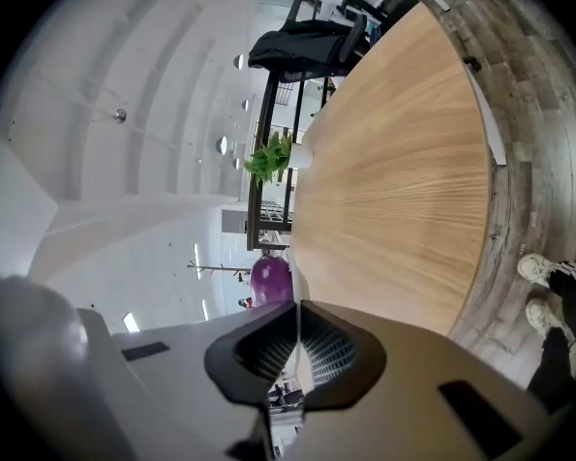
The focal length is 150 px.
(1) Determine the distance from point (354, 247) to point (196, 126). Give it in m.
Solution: 5.73 m
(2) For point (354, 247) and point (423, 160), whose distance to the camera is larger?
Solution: point (354, 247)
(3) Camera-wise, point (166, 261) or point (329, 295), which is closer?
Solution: point (329, 295)
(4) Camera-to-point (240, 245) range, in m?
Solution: 5.43 m
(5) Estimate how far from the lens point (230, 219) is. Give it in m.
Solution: 5.31 m
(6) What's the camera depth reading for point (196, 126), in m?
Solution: 3.71 m
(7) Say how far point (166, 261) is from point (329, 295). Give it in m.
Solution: 4.81 m
